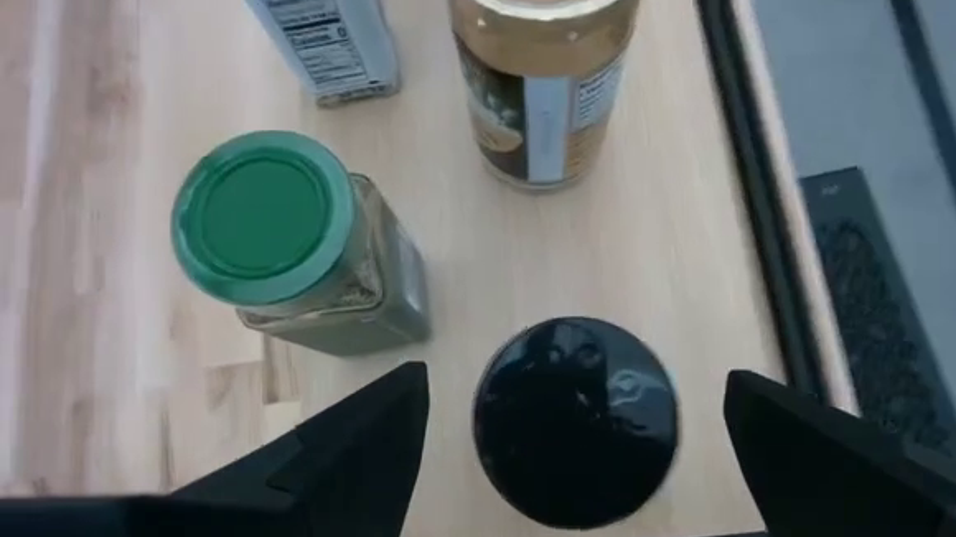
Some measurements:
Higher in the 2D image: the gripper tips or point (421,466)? The gripper tips.
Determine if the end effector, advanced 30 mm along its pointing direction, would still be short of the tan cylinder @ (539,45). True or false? True.
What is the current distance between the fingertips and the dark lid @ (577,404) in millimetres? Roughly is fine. 3 mm.
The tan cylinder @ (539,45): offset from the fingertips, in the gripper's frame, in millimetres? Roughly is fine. Left by 8 mm; up by 69 mm; forward by 61 mm.
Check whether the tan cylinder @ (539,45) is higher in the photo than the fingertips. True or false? True.
